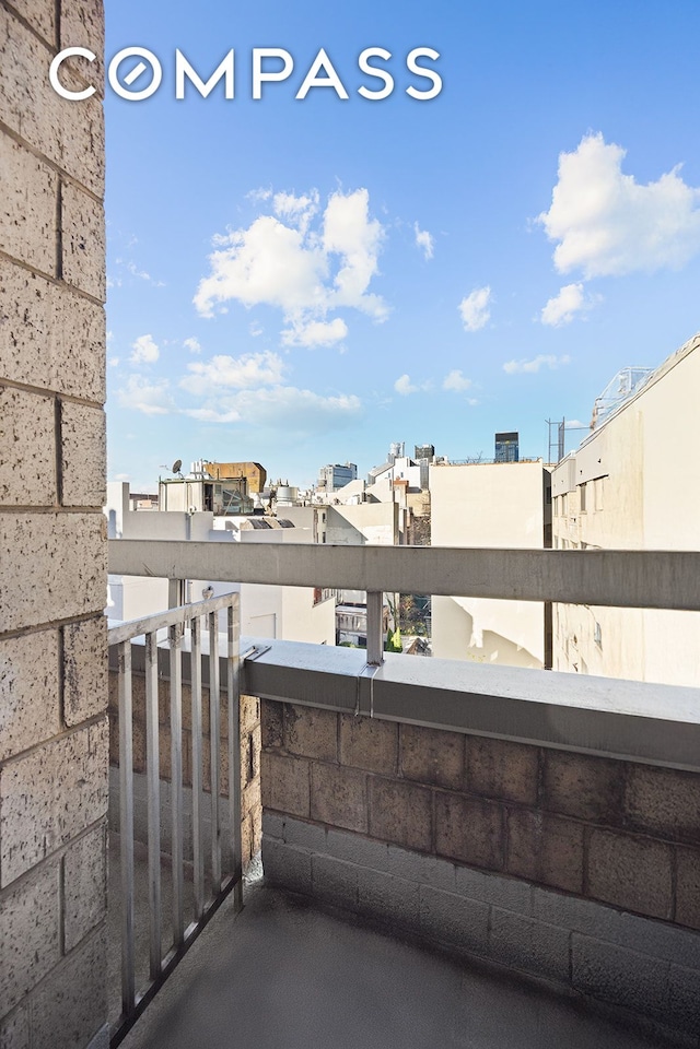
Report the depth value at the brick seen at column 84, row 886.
about 102.0 centimetres
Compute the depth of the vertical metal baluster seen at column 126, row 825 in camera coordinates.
about 117.7 centimetres
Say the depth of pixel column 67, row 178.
about 96.7 centimetres
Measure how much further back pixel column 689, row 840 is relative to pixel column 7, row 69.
about 31.7 centimetres
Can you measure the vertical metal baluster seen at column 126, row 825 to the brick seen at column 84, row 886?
about 16.0 centimetres
